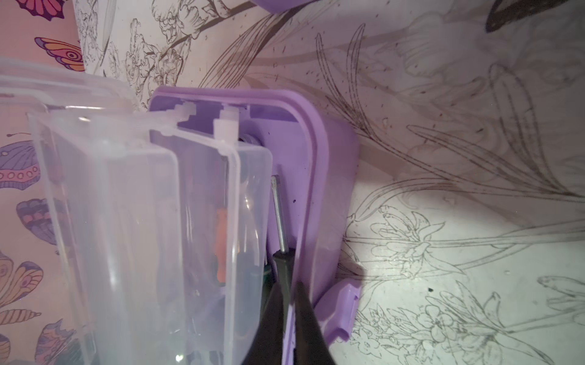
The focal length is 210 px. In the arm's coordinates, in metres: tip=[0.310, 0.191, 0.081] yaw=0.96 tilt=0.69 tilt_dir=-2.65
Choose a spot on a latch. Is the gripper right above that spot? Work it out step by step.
Latch: pixel (341, 306)
Going straight down, the gripper lands at: (348, 237)
Offset right in the picture ≈ 0.004 m
Offset up in the picture ≈ -0.042 m
Picture right, in the arm's axes = (cos(yaw), sin(yaw)) = (cos(0.96), sin(0.96)) = (0.574, 0.819)
Picture up, in the arm's axes = (-sin(yaw), cos(yaw)) = (-0.819, 0.574)
Move = offset right × picture right + offset up × picture up = 0.004 × (0.574, 0.819) + (-0.042) × (-0.819, 0.574) = (0.037, -0.021) m
Goal = tip + move = (0.310, 0.191) + (0.037, -0.021) = (0.347, 0.170) m
Length of the move = √(0.037² + (-0.021)²) = 0.043 m
Lined up (within 0.02 m)? 0.043 ≥ 0.02, so no
